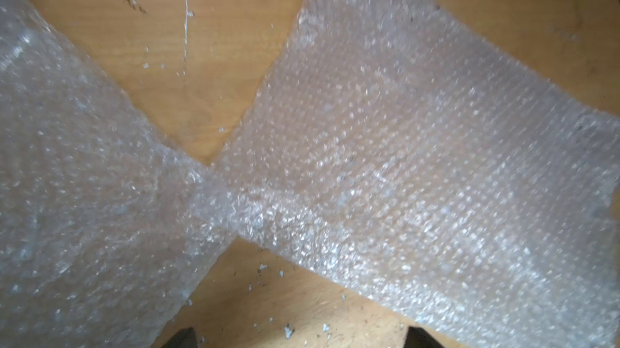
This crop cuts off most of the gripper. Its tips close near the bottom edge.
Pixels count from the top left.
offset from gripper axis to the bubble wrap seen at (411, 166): Right: 107 mm / up: 24 mm.
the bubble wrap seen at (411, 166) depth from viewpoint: 209 mm.
